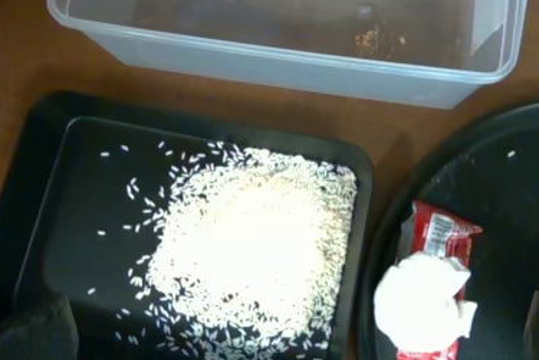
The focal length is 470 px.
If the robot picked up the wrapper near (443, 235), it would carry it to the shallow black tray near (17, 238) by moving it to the left in the frame.
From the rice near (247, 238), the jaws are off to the right as seen in the photo.
